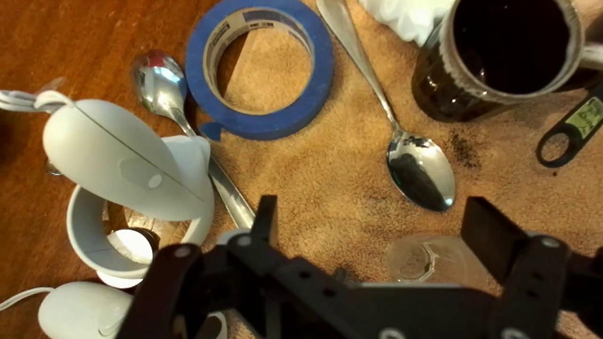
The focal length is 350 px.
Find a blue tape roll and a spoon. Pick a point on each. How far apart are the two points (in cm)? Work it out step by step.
Blue tape roll: pixel (235, 17), depth ≈ 26.0 cm
Spoon: pixel (419, 167), depth ≈ 25.1 cm
Gap across the image ≈ 17.7 cm
Depth gap = 26.0 - 25.1 = 0.9 cm
Distance = sqrt(gap across the image^2 + depth gap^2) = sqrt(17.7^2 + 0.9^2) = 17.7 cm
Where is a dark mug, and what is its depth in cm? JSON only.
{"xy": [507, 48], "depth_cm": 22.6}
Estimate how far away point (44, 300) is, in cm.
23.8
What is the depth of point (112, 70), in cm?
28.0
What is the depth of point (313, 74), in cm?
24.9
